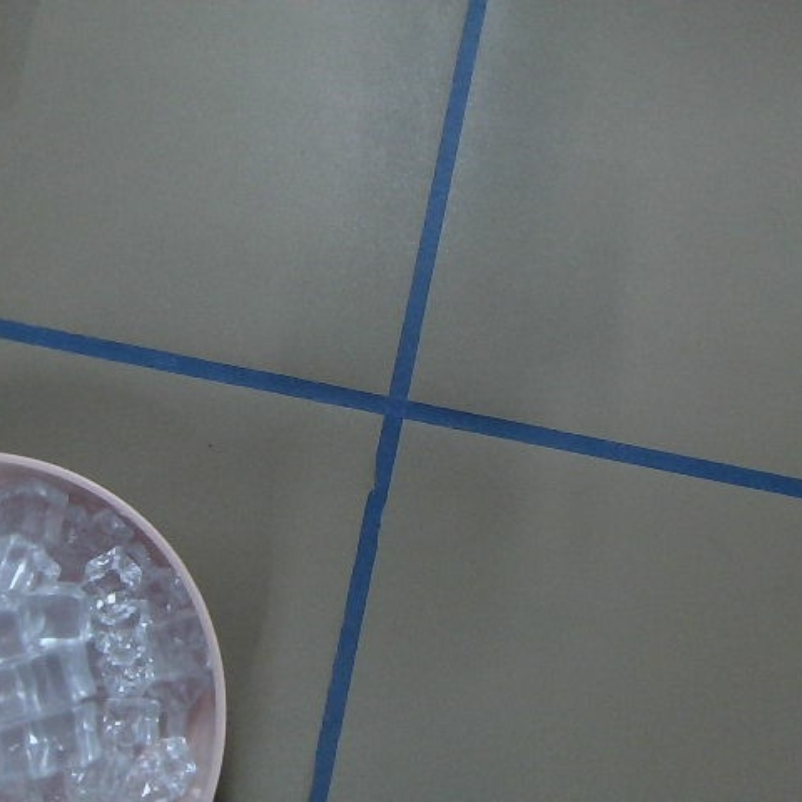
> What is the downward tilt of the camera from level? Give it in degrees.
82 degrees
